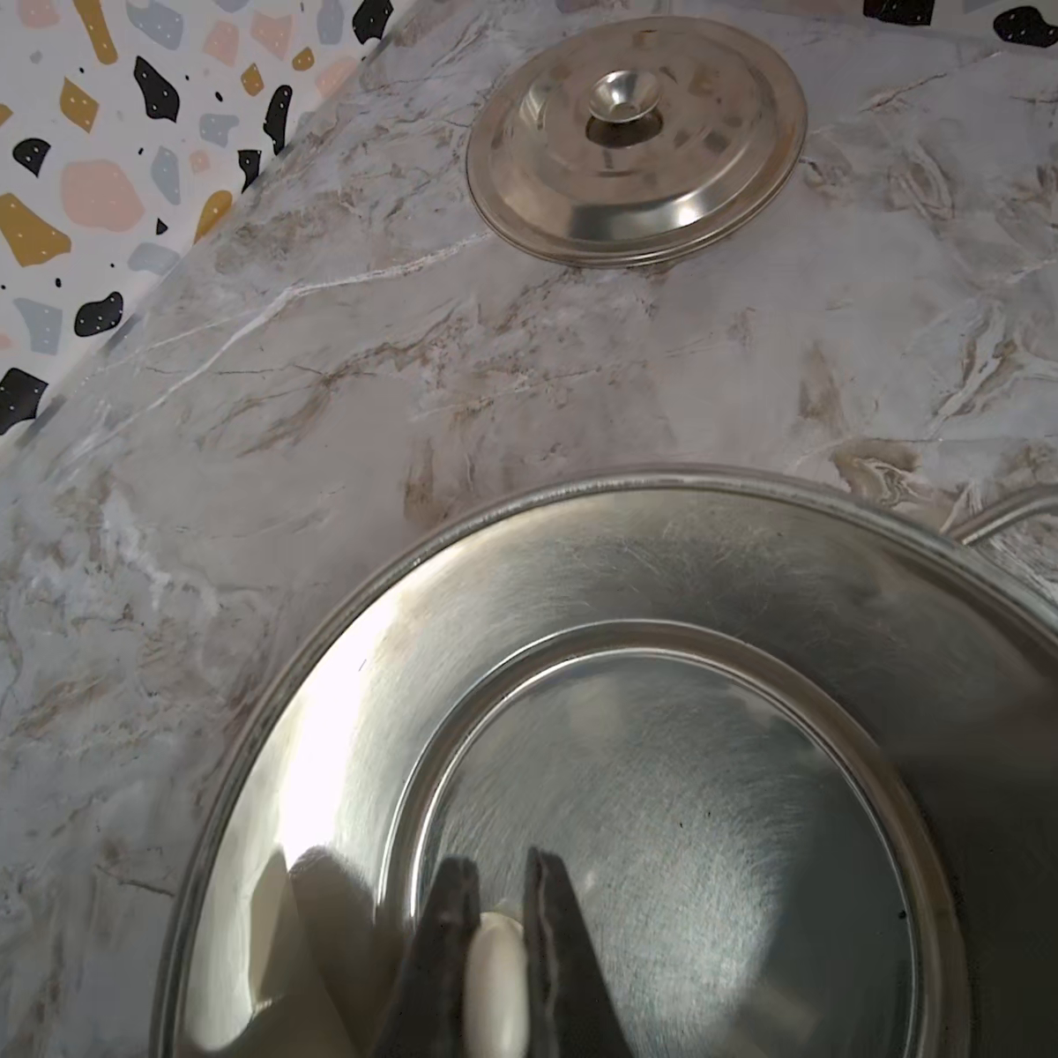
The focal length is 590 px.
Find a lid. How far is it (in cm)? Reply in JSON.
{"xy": [635, 141], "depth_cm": 44.9}
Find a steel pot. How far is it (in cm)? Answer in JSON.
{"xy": [899, 835], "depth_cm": 27.1}
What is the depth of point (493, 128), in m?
0.50
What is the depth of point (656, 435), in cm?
37.2
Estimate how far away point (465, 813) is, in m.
0.31
